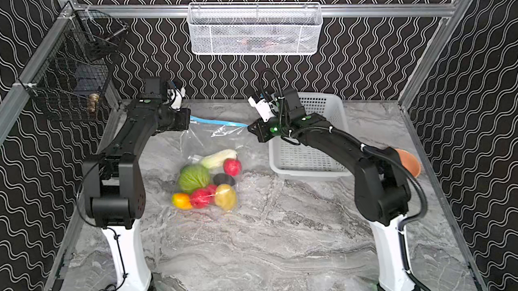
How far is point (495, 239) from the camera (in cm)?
80.4
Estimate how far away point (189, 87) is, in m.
1.220
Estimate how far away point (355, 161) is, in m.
0.606
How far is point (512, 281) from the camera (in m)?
0.746
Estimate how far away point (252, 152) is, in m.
1.076
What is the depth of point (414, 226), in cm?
90.4
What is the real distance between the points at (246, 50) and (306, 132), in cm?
35.2
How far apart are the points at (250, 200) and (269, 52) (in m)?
0.466
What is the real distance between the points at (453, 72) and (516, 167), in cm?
37.2
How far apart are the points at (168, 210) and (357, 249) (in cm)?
57.3
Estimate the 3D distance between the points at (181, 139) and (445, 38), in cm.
93.2
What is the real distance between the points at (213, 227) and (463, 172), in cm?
77.8
